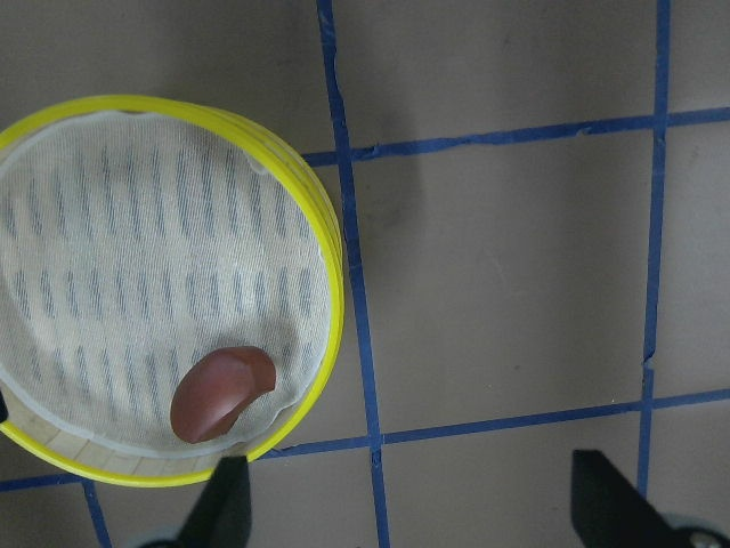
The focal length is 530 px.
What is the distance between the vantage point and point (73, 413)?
33.1cm

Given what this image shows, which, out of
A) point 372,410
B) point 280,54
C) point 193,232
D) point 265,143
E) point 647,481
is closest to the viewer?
point 265,143

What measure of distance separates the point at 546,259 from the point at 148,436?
1.025 ft

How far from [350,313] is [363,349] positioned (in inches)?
1.29

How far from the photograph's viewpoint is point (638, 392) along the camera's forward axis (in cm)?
45.1

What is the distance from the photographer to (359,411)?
1.446 ft

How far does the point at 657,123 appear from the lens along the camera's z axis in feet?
1.282

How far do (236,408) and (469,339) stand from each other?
199mm

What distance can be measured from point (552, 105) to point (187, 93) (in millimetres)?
259

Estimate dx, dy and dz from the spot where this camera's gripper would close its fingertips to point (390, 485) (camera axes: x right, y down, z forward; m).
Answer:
(0.008, 0.127, 0.302)

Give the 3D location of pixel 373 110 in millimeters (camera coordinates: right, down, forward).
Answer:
(4, -116, 377)

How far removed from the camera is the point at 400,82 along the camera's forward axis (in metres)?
0.373

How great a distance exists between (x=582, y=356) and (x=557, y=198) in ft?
0.445

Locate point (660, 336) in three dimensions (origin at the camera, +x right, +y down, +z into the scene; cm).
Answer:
(24.3, 5.1, 43.8)

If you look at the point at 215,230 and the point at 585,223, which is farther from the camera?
the point at 585,223

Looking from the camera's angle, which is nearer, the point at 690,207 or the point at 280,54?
the point at 280,54

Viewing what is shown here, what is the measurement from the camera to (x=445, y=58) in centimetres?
37.1

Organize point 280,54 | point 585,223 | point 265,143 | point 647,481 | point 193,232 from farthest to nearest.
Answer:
point 647,481
point 585,223
point 280,54
point 193,232
point 265,143

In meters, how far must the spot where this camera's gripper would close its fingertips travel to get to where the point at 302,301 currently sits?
0.173

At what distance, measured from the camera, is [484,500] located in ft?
1.548

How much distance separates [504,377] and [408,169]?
0.189 meters

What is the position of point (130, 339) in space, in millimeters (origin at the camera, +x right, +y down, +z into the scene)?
(-145, 40, 325)

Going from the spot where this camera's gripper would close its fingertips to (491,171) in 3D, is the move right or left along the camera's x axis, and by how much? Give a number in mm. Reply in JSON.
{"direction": "right", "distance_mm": 80}

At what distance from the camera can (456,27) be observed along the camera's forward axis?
366 millimetres

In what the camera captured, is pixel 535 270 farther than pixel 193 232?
Yes

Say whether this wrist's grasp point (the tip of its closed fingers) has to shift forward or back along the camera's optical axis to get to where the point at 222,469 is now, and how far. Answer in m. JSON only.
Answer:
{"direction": "back", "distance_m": 0.025}

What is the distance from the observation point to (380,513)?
0.469 meters
